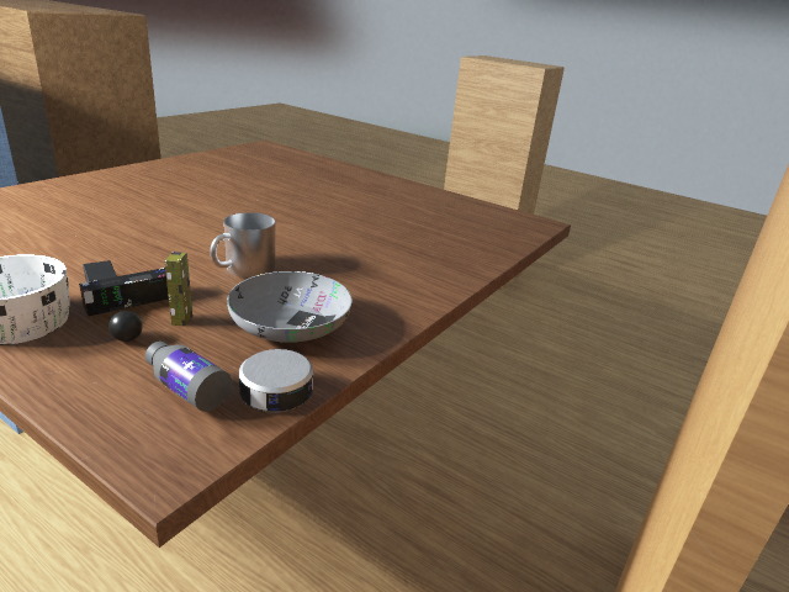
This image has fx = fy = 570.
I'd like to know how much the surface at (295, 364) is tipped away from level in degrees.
0°

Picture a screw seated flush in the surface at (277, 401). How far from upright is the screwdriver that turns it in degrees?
90°

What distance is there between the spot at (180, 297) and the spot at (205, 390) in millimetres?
197 millimeters

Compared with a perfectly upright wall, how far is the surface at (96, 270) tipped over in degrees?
90°

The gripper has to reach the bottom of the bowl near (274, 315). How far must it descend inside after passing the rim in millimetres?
38 millimeters

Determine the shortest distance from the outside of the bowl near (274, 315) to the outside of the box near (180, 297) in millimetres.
55 millimeters

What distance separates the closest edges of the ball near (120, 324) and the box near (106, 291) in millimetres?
64 millimeters

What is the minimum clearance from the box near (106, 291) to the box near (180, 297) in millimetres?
52 millimeters

